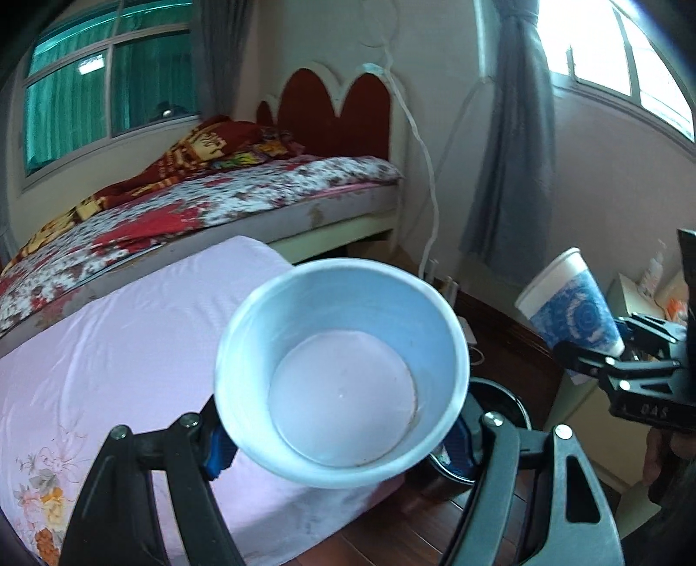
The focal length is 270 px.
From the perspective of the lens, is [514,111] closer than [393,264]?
Yes

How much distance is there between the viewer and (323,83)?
1.06 meters

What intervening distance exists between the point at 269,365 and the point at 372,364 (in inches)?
1.84

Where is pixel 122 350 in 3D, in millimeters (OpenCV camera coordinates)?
(-336, 81, 305)

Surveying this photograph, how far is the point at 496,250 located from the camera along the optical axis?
70.3 cm

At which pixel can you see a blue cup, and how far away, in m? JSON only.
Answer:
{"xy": [343, 370], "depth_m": 0.119}

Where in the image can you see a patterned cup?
(570, 304)

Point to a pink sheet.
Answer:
(108, 348)

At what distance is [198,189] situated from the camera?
832 mm

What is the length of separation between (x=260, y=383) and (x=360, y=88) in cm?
127.9

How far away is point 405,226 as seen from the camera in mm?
1152

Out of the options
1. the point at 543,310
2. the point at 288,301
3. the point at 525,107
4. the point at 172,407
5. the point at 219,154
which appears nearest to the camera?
the point at 288,301

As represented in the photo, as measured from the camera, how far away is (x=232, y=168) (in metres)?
1.22

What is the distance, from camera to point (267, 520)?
0.18 m

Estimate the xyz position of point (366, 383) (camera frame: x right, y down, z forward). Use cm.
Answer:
(1.2, 3.9, 11.6)

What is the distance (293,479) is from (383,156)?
117.1cm

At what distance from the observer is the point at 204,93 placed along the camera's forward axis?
1336 millimetres

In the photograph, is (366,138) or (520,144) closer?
(520,144)

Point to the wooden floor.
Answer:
[391, 535]

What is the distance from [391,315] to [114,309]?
538 mm

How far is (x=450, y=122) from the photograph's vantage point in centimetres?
77.5

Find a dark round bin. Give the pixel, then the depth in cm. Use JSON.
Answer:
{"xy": [500, 405], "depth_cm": 47.2}
